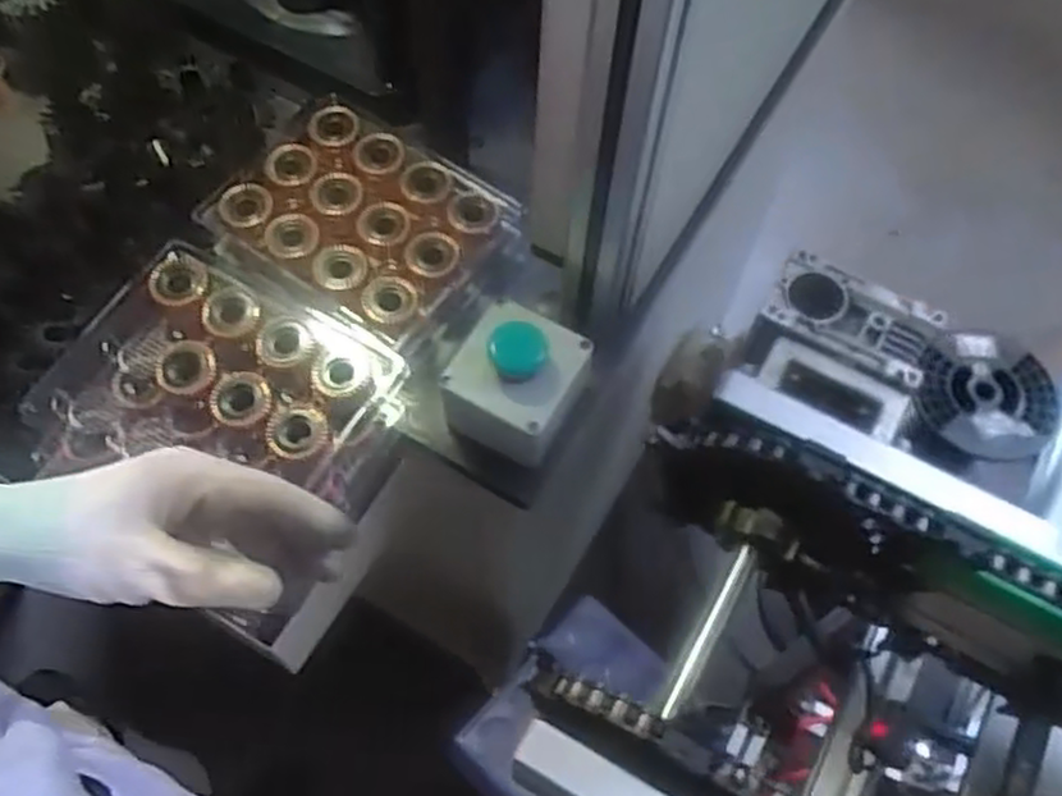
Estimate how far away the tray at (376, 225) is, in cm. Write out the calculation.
Opposite edges: (240, 170), (462, 303)
True size ≈ 19.2 cm
Size in the image = √((462 − 240)² + (303 − 170)²) = 259 px
Focal length ≈ 930 px
Depth = focal length × true size ÷ size in the image = 930 × 19.2 ÷ 259 = 68.9 cm
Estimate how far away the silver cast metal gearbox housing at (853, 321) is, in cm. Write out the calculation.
Opposite edges: (775, 283), (924, 350)
True size ≈ 12.3 cm
Size in the image = √((924 − 775)² + (350 − 283)²) = 163 px
Depth = focal length × true size ÷ size in the image = 930 × 12.3 ÷ 163 = 70.2 cm
